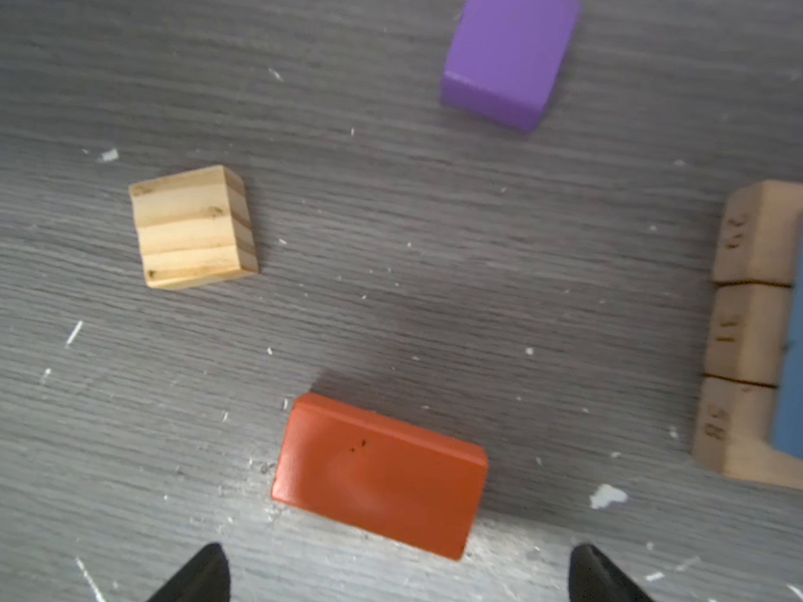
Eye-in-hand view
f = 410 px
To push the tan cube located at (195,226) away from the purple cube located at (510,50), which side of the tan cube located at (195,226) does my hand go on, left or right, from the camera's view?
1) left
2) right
2)
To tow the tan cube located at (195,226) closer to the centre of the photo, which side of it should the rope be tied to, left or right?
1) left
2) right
2)
